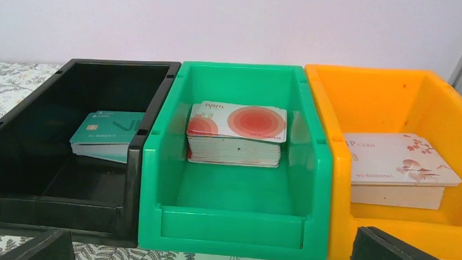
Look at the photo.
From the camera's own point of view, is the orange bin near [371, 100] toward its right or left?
Right.
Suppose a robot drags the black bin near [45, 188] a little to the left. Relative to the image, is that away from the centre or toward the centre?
Away from the centre.
